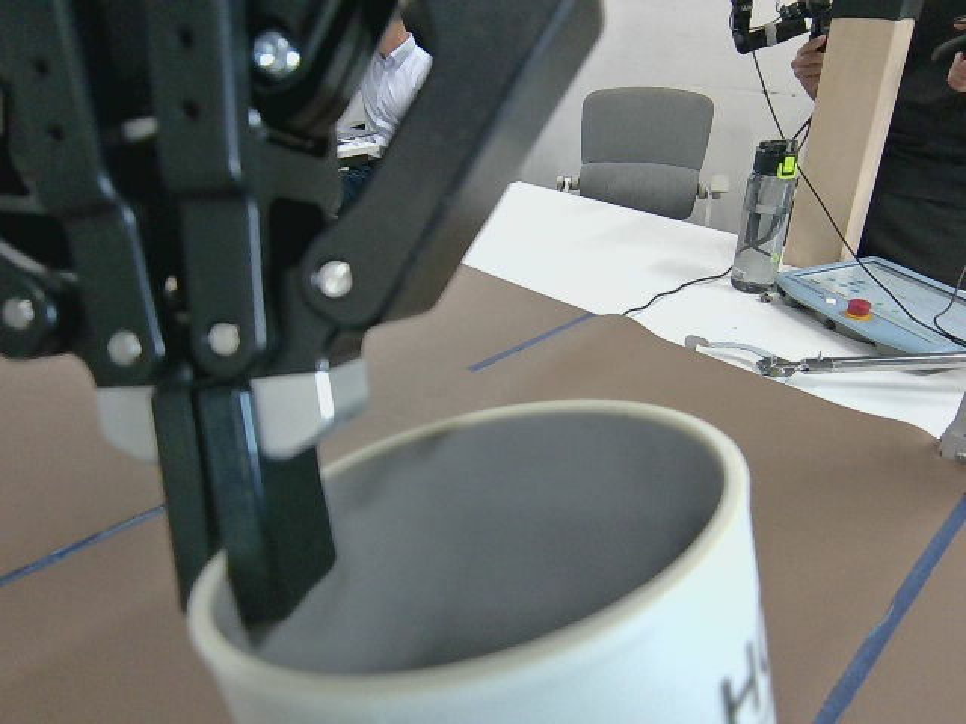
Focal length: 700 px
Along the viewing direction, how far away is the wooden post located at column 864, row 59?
approx. 41.4 inches
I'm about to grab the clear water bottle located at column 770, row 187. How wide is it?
approx. 2.7 inches
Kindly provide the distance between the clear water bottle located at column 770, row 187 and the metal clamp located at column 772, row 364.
approx. 12.4 inches
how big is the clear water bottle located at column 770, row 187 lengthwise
approx. 9.0 inches
